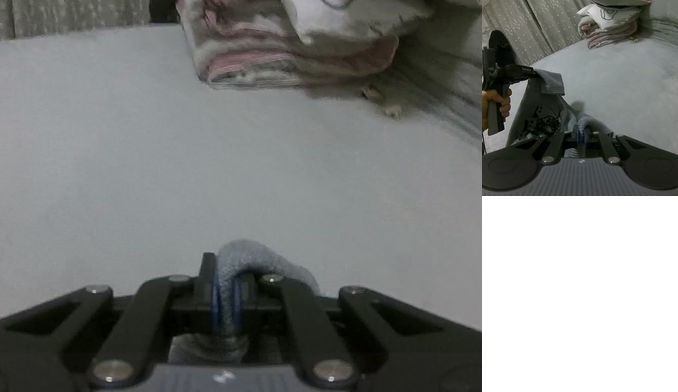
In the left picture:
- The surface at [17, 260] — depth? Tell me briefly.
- 31.6 centimeters from the camera.
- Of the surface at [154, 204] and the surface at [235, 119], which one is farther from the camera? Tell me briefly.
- The more distant is the surface at [235, 119].
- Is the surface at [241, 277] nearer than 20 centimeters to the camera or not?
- Yes
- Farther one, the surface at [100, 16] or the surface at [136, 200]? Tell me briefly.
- The more distant is the surface at [100, 16].
